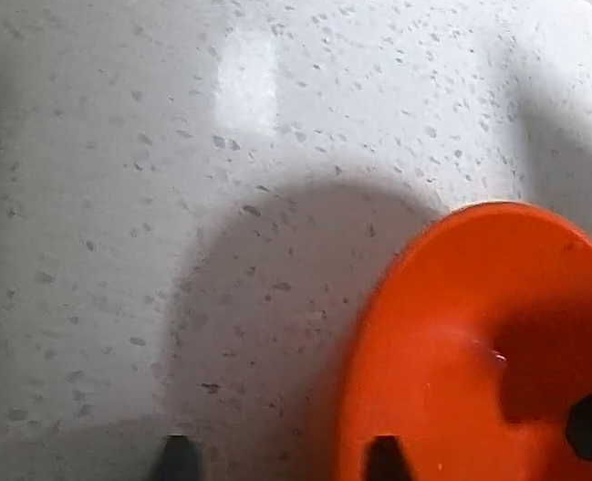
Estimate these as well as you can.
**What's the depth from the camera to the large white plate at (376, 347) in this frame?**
Not found.

